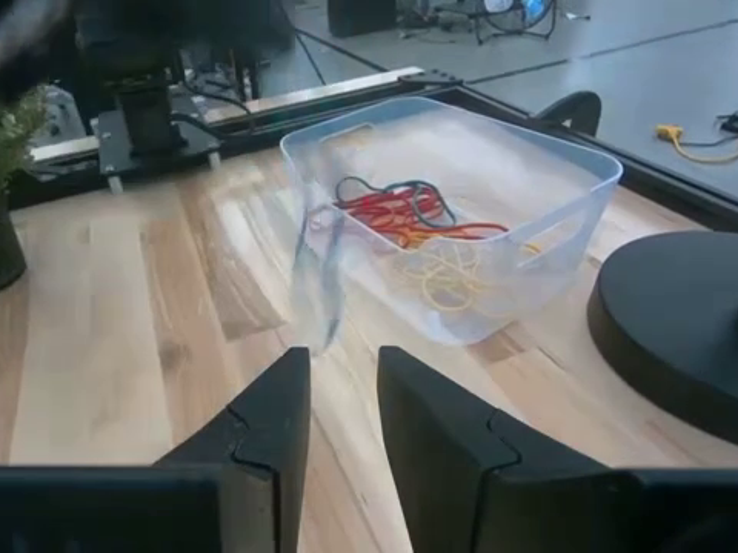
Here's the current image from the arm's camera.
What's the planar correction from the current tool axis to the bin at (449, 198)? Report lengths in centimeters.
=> right 12.2 cm, down 3.3 cm
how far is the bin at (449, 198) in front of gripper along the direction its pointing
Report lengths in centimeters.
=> around 34.0 cm
